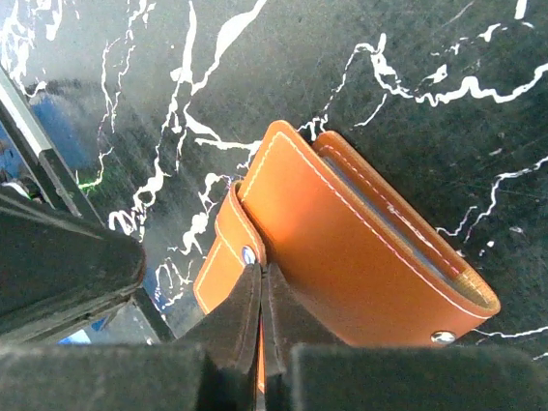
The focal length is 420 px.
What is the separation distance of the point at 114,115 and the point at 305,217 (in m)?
0.132

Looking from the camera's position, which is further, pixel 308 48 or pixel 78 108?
pixel 78 108

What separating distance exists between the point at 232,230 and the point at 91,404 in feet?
0.406

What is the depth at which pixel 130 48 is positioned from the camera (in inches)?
7.27

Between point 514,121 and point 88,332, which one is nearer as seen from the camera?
point 514,121

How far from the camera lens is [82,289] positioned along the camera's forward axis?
96mm

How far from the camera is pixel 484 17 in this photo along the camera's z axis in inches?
3.73

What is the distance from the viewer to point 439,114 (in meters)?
0.108

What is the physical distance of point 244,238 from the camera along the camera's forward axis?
14.8 cm

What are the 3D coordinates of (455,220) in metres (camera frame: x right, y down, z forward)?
(0.049, 0.004, 0.114)

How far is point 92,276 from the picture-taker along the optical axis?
0.099 metres

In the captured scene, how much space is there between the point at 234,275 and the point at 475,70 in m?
0.108

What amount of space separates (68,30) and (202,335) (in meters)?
0.199

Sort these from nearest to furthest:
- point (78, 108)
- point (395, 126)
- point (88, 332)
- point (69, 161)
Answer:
point (395, 126)
point (78, 108)
point (69, 161)
point (88, 332)

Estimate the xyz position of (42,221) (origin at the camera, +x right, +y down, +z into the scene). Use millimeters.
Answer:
(-56, 4, 100)

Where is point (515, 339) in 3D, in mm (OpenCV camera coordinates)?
(66, 37, 114)

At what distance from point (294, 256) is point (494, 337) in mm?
63

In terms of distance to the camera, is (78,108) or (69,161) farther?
(69,161)

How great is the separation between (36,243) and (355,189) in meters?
0.086

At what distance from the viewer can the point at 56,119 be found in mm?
261

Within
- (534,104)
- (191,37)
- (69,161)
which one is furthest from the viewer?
(69,161)

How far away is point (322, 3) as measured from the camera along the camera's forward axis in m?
0.119

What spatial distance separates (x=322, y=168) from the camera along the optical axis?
0.123 m
